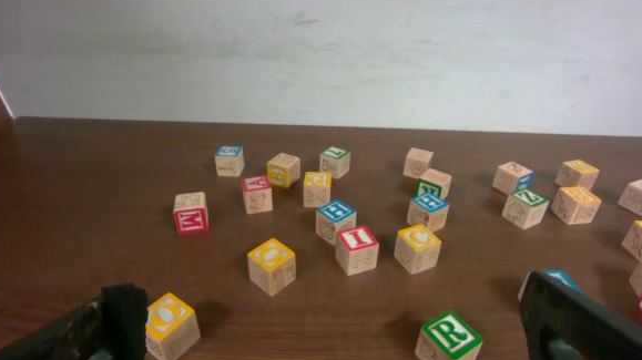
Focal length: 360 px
Who's closer to the camera, point (197, 2) or point (228, 357)? point (228, 357)
Who's closer to the camera, point (24, 306) or point (151, 180)? point (24, 306)
Who's closer to the camera, point (121, 116) or point (368, 18)? point (368, 18)
Depth to point (319, 230), please. In mm, please. Digits only. 377
How far is point (151, 180) located from point (197, 2)? In mm, please. Digits only. 278
Say how far point (121, 116) is from point (24, 306). In mm, please. Digits only. 424
Taking depth into account, what's the distance between point (319, 230) and point (368, 18)? In mm, please. Digits only. 348
